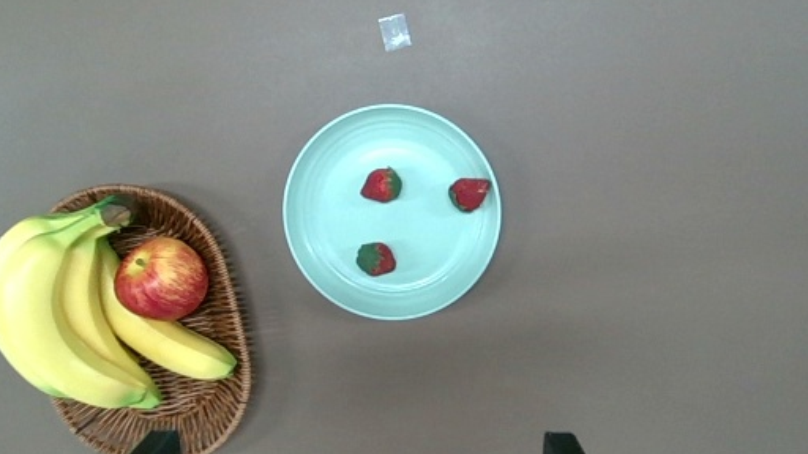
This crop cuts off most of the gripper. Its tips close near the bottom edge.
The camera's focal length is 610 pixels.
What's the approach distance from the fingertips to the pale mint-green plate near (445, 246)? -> Approximately 41.1cm.
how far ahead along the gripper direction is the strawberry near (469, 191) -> Approximately 38.4cm.
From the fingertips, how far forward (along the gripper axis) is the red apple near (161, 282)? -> Approximately 37.4cm.
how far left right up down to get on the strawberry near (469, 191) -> 6.9cm right, then 5.0cm up.
